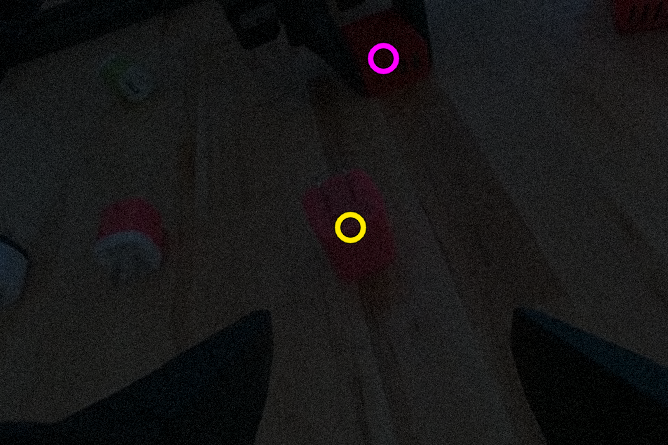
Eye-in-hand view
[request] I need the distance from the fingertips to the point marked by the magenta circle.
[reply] 234 mm from the fingertips.
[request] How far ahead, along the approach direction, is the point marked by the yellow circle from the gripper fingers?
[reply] Around 88 mm forward.
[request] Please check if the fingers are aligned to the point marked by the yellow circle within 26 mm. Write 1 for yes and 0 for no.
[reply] 1
